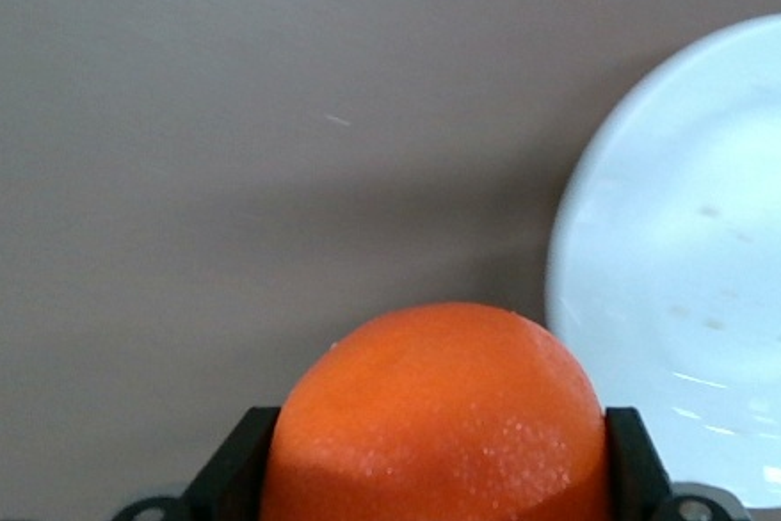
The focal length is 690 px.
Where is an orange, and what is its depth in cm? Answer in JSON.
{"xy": [438, 463], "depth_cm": 11.8}
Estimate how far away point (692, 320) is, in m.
0.324
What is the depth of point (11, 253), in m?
0.273
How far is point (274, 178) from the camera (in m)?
0.286
